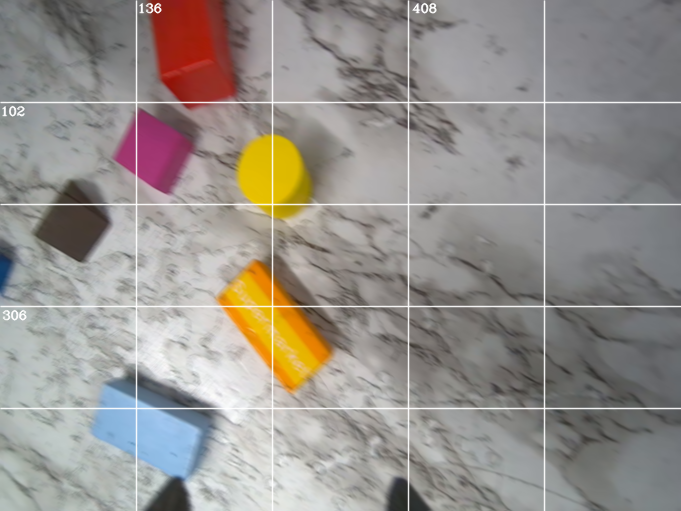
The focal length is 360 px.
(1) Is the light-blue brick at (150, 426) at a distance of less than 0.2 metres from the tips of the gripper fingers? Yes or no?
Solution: yes
